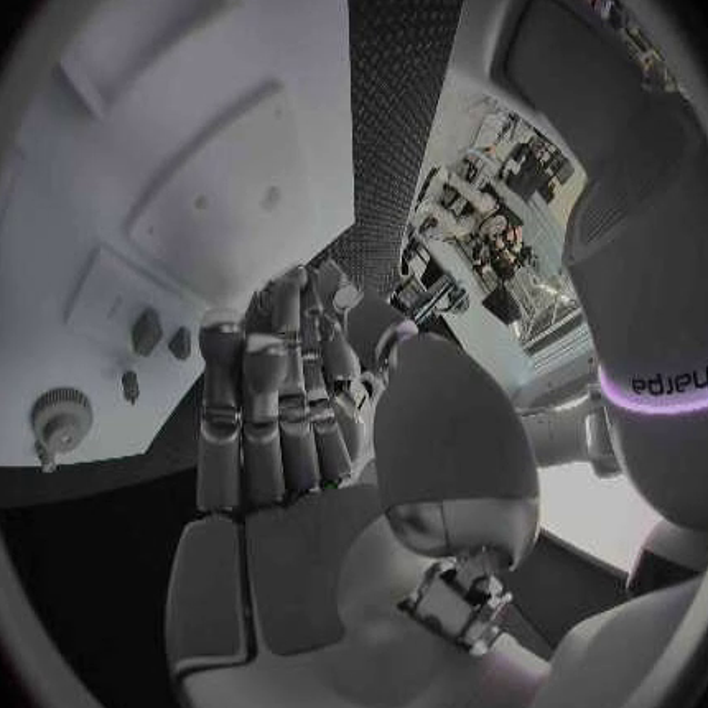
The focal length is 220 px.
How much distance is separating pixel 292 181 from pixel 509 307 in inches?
122.56

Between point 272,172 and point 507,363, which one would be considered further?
point 507,363

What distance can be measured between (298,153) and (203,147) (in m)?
0.068

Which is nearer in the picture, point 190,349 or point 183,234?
point 183,234

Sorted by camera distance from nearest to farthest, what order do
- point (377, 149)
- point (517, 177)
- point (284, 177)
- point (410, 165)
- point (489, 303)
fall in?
point (284, 177) → point (377, 149) → point (410, 165) → point (517, 177) → point (489, 303)

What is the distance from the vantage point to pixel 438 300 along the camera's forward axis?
47.55 inches

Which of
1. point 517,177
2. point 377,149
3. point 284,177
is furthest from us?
point 517,177

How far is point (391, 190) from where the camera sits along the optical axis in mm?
256

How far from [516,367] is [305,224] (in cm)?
331.9

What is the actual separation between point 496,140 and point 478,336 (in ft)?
6.454

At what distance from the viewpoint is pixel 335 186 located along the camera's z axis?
7.24 inches

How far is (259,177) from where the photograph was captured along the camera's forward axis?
0.401ft

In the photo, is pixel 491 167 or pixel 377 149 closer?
pixel 377 149

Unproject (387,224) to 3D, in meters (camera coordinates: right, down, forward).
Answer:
(0.052, -0.161, 0.320)

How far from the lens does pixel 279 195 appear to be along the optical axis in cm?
14.6

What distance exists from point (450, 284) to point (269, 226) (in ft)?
4.030

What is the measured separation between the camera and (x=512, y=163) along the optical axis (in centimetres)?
150.2

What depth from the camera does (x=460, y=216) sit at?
2.212 meters

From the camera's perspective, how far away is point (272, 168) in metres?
0.125

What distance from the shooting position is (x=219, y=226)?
126 mm

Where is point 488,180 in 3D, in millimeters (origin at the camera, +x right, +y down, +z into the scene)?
(1501, -1573, 1933)

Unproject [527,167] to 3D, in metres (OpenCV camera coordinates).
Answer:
(1.636, -1.427, 1.423)
